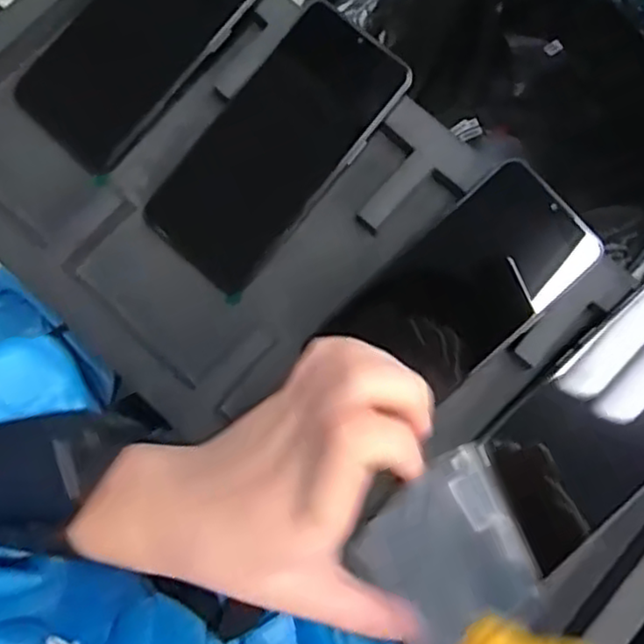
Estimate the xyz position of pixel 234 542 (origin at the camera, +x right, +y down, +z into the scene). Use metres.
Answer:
(-0.031, 0.080, 0.283)

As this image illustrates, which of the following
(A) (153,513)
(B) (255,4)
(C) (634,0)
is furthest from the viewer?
(C) (634,0)

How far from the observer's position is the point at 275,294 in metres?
0.411

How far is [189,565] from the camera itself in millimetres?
291

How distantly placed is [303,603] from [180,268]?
20.5cm

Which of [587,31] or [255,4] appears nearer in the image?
[255,4]

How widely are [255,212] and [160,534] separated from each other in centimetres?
19.4

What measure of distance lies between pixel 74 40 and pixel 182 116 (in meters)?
0.082

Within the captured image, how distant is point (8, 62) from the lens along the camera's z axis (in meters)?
0.422

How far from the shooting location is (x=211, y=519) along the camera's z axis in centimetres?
28.5

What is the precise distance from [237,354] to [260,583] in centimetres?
14.1

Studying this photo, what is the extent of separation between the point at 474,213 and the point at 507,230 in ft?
0.134

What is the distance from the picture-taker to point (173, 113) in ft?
1.382

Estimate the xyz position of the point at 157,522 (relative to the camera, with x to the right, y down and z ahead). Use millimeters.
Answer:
(-62, 75, 294)

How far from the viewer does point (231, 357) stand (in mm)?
405

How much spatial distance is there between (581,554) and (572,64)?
43.3 centimetres

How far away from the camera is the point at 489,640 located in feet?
0.779

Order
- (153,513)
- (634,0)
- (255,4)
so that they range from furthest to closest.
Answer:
(634,0)
(255,4)
(153,513)

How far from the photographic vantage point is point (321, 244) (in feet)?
1.352

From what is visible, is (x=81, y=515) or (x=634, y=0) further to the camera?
(x=634, y=0)

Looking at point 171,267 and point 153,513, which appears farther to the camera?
point 171,267

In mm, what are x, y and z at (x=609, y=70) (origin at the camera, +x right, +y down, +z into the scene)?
(255, -223, 572)

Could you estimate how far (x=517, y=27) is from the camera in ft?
1.999
